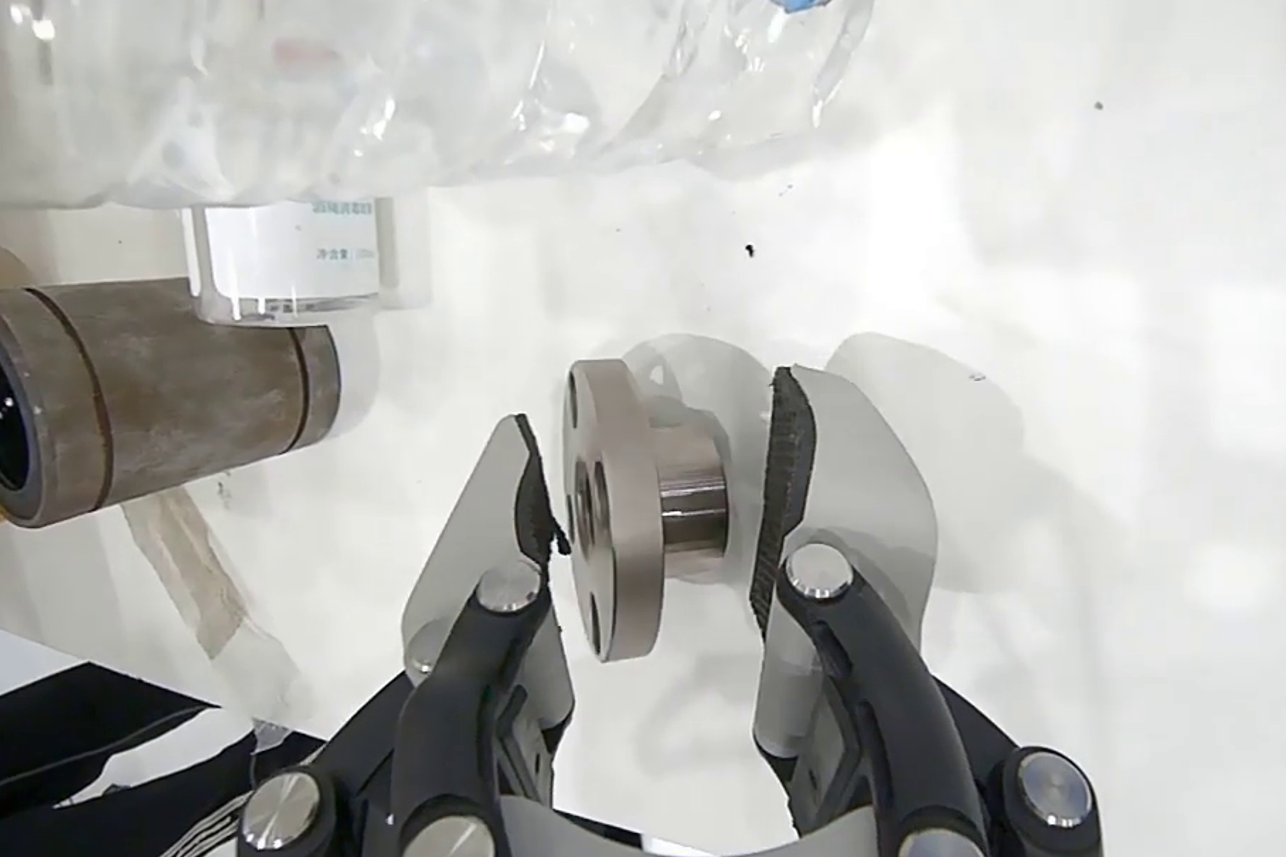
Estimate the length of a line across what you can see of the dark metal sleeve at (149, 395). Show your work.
Physical size: about 4.8 cm
Endpoints: (118, 282), (174, 487)
Size in the image = sqrt((174 - 118)^2 + (487 - 282)^2) = 213 px
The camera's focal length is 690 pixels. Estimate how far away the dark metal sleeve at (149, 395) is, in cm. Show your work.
Distance from the camera = focal length * physical size / size in the image = 690 * 4.8 / 213 = 15.5 cm
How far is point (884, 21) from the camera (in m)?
0.113
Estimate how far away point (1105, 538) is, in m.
0.118
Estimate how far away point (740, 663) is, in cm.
15.5
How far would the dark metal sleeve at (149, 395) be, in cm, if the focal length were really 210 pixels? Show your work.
Distance from the camera = focal length * physical size / size in the image = 210 * 4.8 / 213 = 4.7 cm
